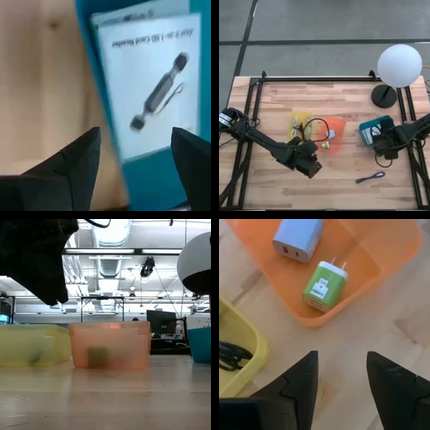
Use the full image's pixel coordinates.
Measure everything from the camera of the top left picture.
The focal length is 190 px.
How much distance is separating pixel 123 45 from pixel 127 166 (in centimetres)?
12.3

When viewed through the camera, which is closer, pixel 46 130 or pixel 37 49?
pixel 37 49

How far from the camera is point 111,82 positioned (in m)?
0.153

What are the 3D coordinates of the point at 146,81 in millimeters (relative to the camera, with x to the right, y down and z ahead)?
(36, -21, 164)

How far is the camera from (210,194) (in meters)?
0.067

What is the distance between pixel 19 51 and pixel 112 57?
2.85 inches

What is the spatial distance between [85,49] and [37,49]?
0.123ft

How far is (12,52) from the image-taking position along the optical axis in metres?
0.152

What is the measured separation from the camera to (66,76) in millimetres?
168

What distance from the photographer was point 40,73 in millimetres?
162

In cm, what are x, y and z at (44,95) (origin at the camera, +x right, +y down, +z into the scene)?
(-5.1, -0.9, 16.9)

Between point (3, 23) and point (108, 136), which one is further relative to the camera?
point (108, 136)

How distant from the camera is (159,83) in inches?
6.62

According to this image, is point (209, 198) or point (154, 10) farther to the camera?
point (154, 10)

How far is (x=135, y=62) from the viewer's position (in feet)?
0.506

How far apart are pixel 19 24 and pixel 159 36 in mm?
108

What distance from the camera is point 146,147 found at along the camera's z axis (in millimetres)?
189
